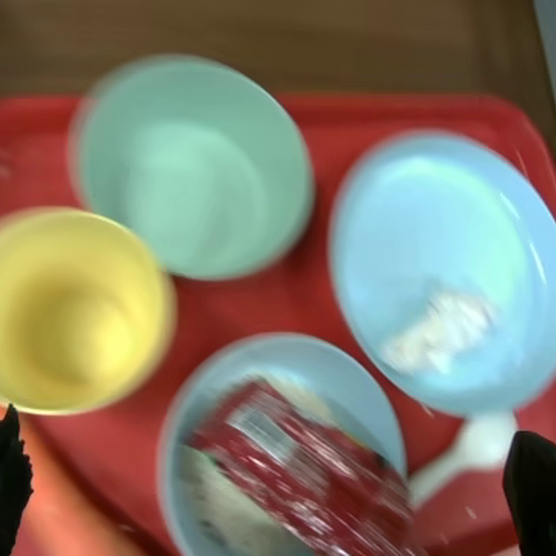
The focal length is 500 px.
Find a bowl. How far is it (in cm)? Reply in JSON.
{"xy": [192, 161], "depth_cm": 30.2}
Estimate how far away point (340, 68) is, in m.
0.357
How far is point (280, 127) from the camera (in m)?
0.293
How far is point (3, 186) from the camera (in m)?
0.266
